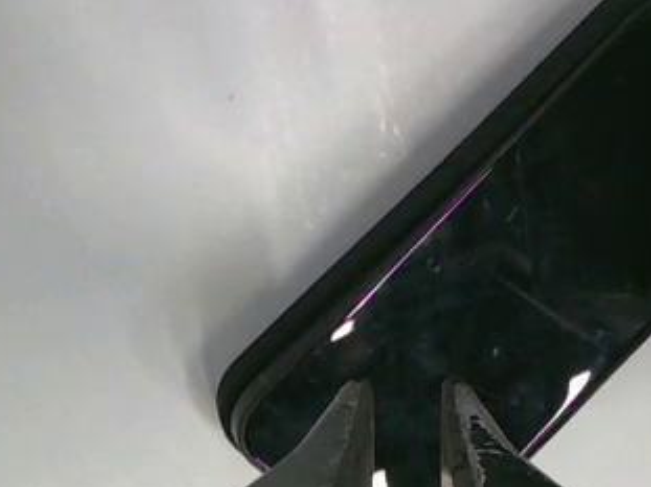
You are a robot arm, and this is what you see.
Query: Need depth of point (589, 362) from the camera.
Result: Estimated at 20.9 cm.
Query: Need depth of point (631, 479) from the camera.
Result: Estimated at 24.3 cm.
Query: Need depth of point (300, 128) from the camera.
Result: Estimated at 18.7 cm.
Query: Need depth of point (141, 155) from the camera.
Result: Estimated at 18.0 cm.
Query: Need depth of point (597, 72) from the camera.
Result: Estimated at 19.0 cm.
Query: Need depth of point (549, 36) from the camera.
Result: Estimated at 19.7 cm.
